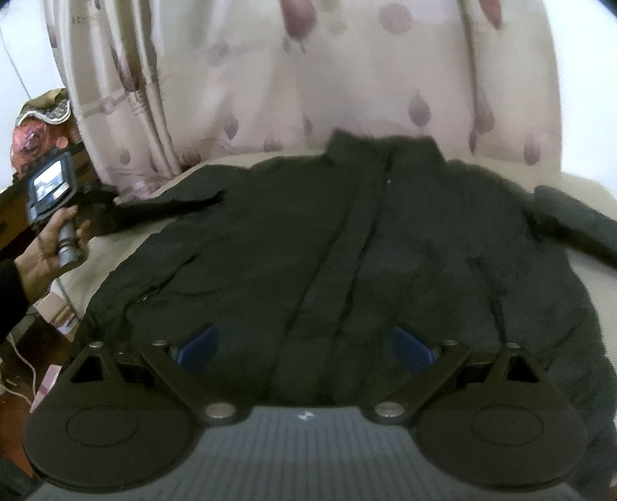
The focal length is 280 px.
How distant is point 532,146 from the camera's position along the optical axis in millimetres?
446

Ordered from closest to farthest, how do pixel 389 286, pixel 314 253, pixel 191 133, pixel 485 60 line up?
pixel 389 286 → pixel 314 253 → pixel 485 60 → pixel 191 133

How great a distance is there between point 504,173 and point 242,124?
66.4 cm

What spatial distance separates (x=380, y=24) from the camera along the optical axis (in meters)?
0.434

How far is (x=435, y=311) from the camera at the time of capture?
0.223 meters

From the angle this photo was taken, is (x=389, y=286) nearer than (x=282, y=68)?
Yes

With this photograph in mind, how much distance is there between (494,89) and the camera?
1.324ft

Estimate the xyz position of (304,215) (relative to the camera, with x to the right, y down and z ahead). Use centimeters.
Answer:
(0.0, -5.8, 36.0)

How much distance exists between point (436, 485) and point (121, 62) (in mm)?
1045

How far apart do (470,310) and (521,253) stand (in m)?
0.124

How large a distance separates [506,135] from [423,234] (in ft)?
1.360

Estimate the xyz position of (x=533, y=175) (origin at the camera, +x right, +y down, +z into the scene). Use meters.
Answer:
(0.460, -0.172, 0.419)

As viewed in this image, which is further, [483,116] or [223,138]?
[223,138]

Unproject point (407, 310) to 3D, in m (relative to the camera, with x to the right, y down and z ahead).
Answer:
(0.087, 0.042, 0.230)

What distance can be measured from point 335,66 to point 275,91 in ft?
0.584

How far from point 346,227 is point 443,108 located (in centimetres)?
43.4

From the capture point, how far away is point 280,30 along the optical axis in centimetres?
51.1

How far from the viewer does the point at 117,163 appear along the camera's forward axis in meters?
0.903

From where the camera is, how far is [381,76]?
51.7cm

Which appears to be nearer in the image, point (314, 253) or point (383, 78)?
point (314, 253)

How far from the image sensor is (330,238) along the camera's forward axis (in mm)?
318

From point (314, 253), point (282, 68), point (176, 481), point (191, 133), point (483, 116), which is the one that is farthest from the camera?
point (191, 133)

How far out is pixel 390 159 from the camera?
0.451 m
